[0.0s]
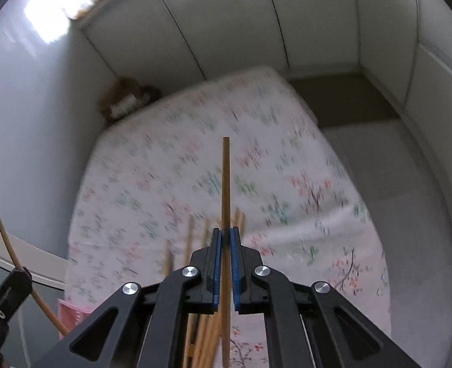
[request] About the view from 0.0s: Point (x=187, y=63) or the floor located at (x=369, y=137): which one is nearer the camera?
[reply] the floor located at (x=369, y=137)
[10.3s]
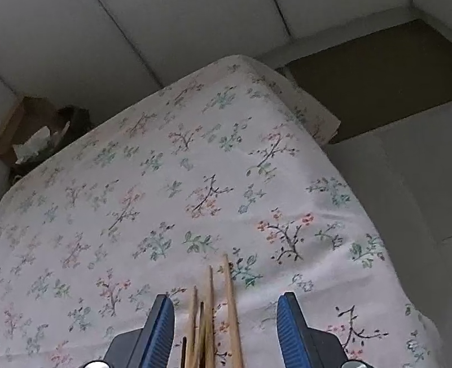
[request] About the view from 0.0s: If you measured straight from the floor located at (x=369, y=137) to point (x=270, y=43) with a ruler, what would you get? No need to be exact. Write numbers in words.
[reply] fifty-six centimetres
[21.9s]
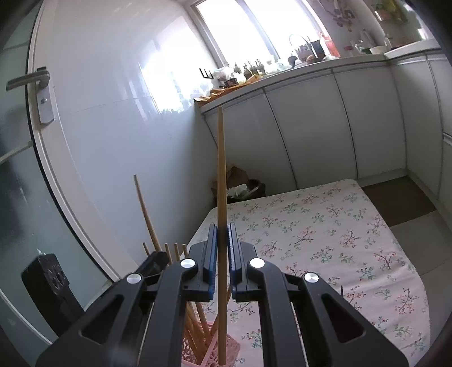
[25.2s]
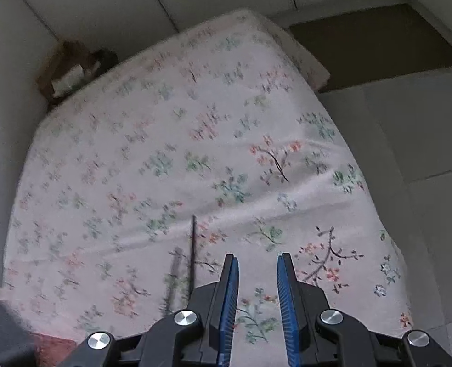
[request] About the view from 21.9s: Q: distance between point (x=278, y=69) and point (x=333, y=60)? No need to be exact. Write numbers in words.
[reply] seventy-two centimetres
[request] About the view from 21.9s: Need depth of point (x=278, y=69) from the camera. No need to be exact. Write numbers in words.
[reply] one hundred eighteen centimetres
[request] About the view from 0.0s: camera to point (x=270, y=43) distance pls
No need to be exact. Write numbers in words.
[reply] sixty-five centimetres
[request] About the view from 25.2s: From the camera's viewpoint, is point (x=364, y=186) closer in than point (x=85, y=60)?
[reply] yes
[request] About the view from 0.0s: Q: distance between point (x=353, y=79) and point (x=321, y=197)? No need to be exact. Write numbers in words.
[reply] ninety-two centimetres
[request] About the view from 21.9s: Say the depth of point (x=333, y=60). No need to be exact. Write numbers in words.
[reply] fifty-six centimetres
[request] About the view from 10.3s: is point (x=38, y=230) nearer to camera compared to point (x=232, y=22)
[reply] yes
